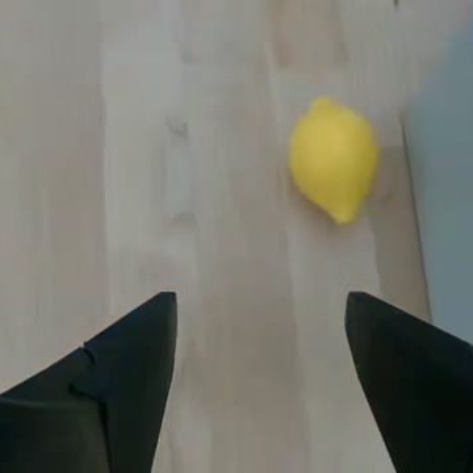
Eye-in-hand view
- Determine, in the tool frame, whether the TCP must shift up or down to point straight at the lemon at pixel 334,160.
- up
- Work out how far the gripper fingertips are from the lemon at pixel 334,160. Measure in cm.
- 10.8 cm
